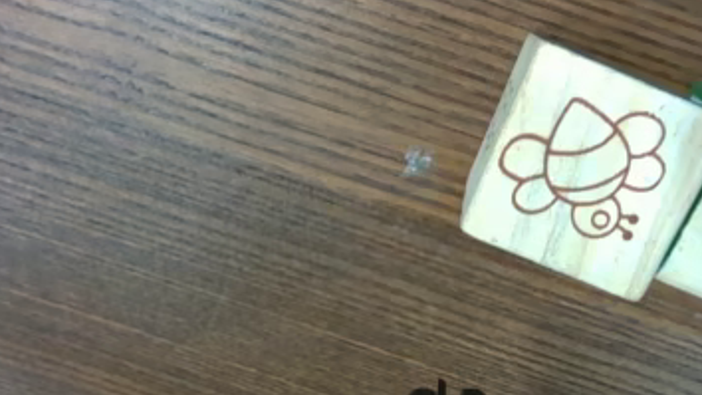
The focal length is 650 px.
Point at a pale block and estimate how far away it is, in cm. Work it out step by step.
Location: (601, 147)
Edges: (550, 267), (630, 79)
Apparent span = √((630 − 550)² + (267 − 79)²) = 204 px
Real span ≈ 2.9 cm
Distance from the camera = focal length × real span ÷ apparent span = 650 × 2.9 ÷ 204 = 9.2 cm
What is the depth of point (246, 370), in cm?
14.0
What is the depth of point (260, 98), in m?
0.124
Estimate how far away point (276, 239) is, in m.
0.131
